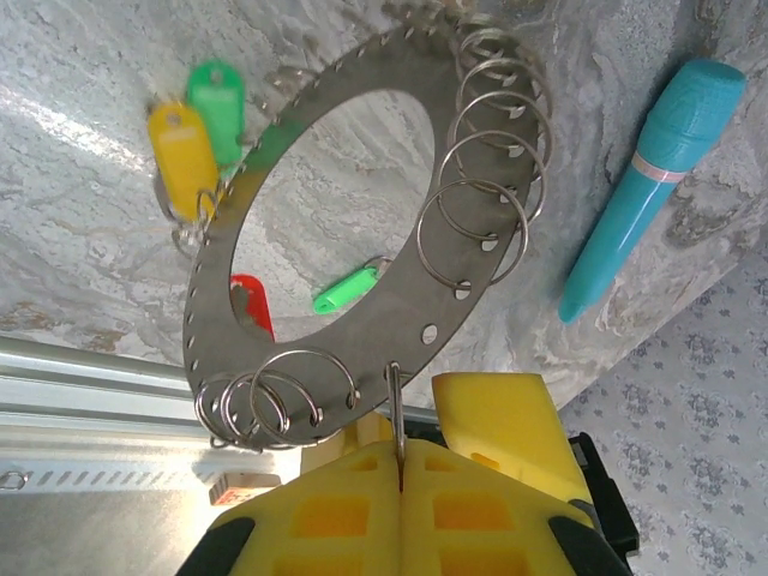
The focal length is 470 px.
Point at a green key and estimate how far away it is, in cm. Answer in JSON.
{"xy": [216, 103], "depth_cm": 18.9}
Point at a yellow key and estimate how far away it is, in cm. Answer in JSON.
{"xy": [180, 157], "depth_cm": 18.6}
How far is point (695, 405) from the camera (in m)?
0.65
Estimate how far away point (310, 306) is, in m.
0.31
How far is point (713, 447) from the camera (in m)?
0.63
